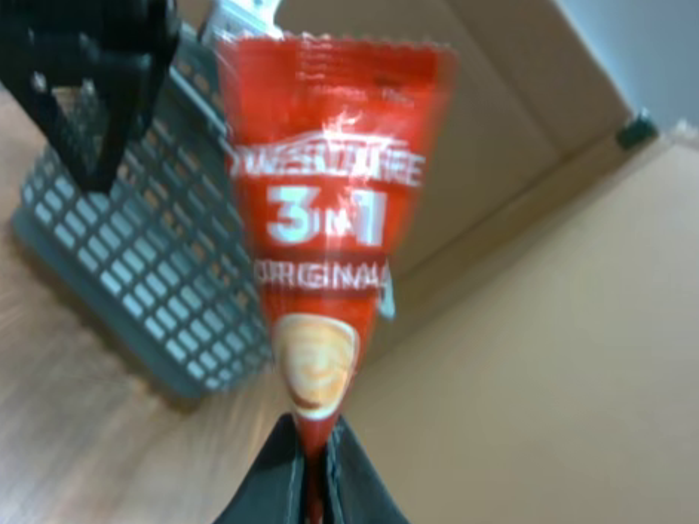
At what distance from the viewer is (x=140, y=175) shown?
47.4cm

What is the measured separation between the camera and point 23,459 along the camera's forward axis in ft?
1.248

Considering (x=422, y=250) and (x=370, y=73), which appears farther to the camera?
(x=422, y=250)

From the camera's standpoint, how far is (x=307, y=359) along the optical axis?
0.076 m

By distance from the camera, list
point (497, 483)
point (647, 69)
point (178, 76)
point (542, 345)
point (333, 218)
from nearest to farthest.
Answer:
point (333, 218) → point (178, 76) → point (497, 483) → point (542, 345) → point (647, 69)

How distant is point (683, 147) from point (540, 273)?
332mm

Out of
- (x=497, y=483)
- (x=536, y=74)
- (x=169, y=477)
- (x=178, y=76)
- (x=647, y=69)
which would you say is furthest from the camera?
(x=647, y=69)

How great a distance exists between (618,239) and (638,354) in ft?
0.857

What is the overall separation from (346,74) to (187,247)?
455 mm

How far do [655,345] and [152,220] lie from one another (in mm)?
601

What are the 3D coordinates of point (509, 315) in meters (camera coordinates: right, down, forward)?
(0.271, 0.091, 0.842)

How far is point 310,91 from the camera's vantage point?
75 millimetres

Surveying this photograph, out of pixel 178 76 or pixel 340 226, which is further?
pixel 178 76

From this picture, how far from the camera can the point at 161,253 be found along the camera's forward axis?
503mm

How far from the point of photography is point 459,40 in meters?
0.860

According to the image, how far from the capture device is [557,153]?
3.048 feet

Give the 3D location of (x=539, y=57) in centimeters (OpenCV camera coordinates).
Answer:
(33.5, -36.3, 87.3)

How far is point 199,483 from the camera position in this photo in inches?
20.58

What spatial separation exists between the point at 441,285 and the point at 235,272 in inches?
23.37

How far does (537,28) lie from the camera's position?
0.856 metres

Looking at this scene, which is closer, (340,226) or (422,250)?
(340,226)

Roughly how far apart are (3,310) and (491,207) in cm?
81.9

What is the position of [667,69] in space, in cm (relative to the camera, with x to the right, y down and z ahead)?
(124.6, -76.0, 197.1)
